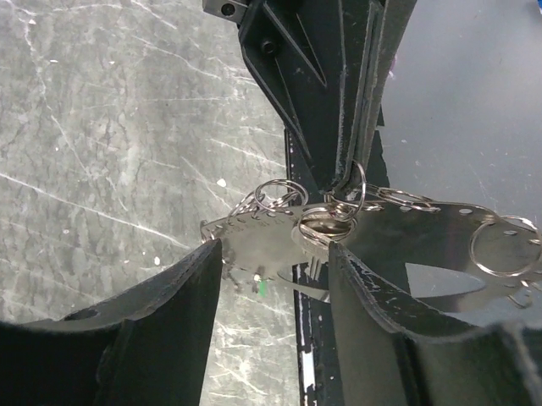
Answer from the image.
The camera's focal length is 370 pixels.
Prompt: please estimate depth for the spot at pixel x=541, y=89
Give it in cm.
Response: 51.3 cm

Prompt: Judge whether the spot at pixel x=355, y=99 lies more than 30 cm away from the camera. True or false?
Response: false

Prompt: Which is further into the scene, the spot at pixel x=152, y=205 or the spot at pixel x=447, y=112?
Response: the spot at pixel x=447, y=112

Prompt: Distance of the spot at pixel x=129, y=220 from the lens, in cm?
Response: 37.9 cm

Prompt: depth from camera for the spot at pixel x=363, y=289
Give it in cm.
Response: 9.2 cm

Prompt: Camera distance of the spot at pixel x=119, y=385, in cm?
Response: 6.2 cm

Prompt: Work out how far the spot at pixel x=152, y=205 is from the spot at pixel x=541, y=89. Give it in cm.
Response: 56.3 cm

